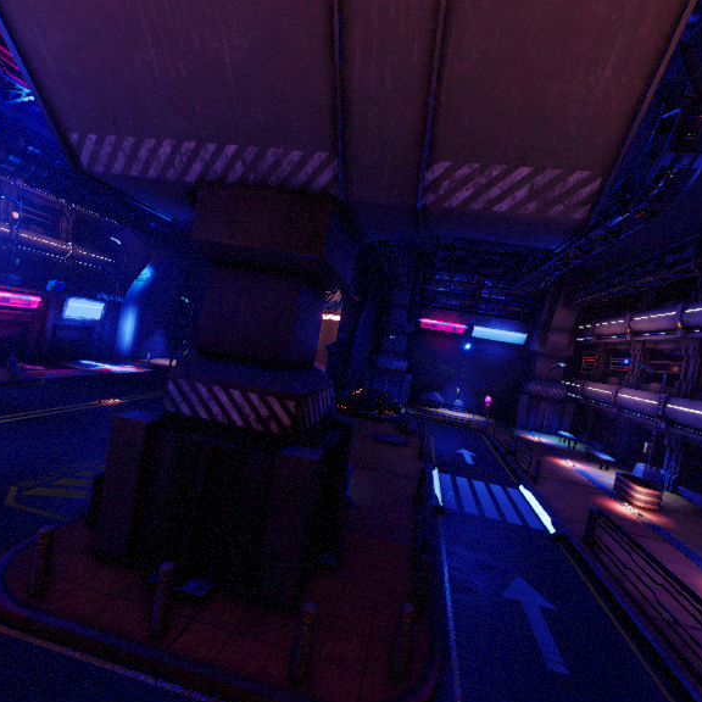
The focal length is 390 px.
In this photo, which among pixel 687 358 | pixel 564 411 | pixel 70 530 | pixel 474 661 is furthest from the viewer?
pixel 564 411

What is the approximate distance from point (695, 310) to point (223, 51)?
72.6ft

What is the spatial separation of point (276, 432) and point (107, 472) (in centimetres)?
326

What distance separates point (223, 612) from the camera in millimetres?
6568

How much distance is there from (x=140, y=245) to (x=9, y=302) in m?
15.5

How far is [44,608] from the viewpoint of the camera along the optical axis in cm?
608

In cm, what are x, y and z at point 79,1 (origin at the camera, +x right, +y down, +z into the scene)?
(-417, -538, 607)

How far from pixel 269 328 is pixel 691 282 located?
78.8ft

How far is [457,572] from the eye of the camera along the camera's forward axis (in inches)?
364

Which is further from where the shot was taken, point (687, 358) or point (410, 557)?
point (687, 358)

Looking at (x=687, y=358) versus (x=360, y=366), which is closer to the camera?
(x=687, y=358)

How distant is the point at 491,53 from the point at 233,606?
30.9 feet

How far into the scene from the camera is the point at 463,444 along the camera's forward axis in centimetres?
2309

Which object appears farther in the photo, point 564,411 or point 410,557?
point 564,411

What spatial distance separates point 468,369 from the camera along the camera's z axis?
35428mm

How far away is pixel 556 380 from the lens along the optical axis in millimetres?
31315

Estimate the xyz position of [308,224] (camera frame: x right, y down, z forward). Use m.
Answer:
(-0.78, -2.36, 7.30)

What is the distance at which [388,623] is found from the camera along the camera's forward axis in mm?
6910

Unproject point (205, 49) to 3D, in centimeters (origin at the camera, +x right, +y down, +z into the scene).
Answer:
(-226, -469, 609)

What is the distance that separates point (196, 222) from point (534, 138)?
6127mm

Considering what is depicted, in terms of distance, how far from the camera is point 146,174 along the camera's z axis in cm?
794

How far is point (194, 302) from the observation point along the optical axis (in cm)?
3926

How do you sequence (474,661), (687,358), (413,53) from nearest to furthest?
(413,53)
(474,661)
(687,358)
